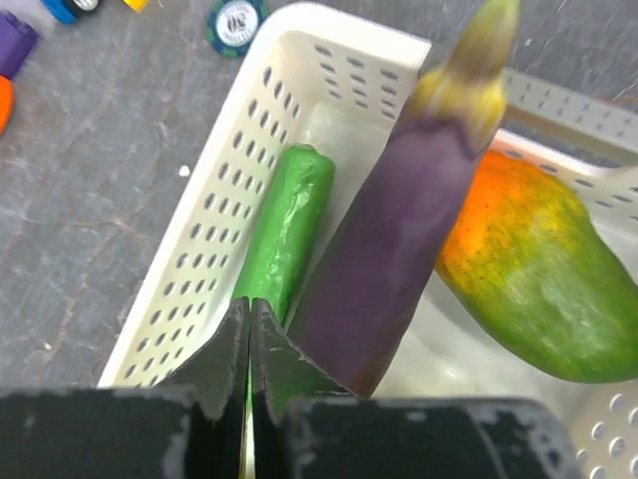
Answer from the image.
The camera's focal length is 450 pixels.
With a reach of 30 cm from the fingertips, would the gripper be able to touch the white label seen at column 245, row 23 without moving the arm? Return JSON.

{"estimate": true}

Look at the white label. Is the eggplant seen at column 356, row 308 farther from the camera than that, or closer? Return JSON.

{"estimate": "closer"}

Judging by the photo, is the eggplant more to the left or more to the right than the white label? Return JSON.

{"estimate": "right"}

